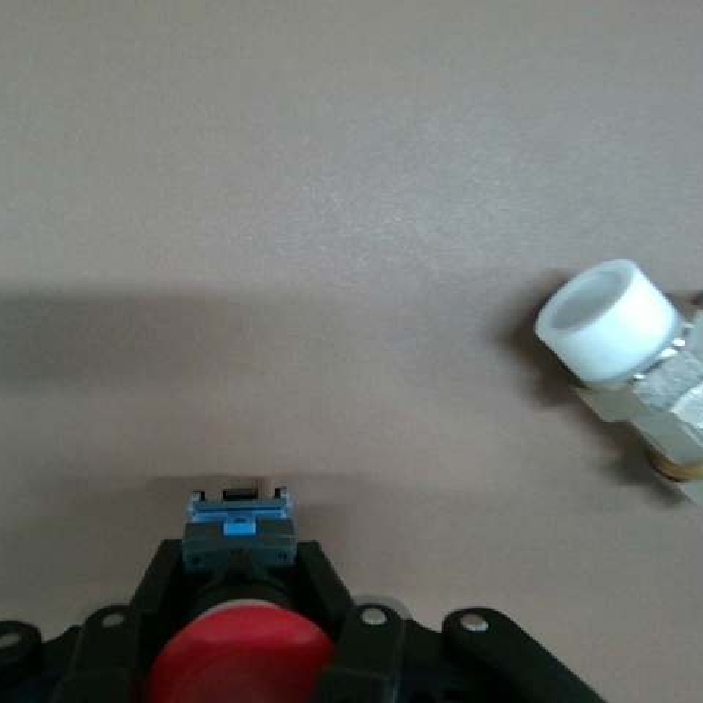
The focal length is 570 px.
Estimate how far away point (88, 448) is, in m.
0.192
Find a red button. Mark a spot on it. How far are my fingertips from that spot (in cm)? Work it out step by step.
Where the fingertips would meet: pixel (244, 572), depth ≈ 16.4 cm
Red button: pixel (240, 667), depth ≈ 10.7 cm
Forward = object depth - fingertip depth = 10.7 - 16.4 = -5.7 cm
Right of the fingertips ≈ 0.3 cm
Down from the fingertips ≈ -0.4 cm
Distance = √(forward² + right² + down²) = √((-5.7)² + 0.3² + (-0.4)²) = 5.7 cm
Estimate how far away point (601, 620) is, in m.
0.217
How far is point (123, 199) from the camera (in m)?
0.181
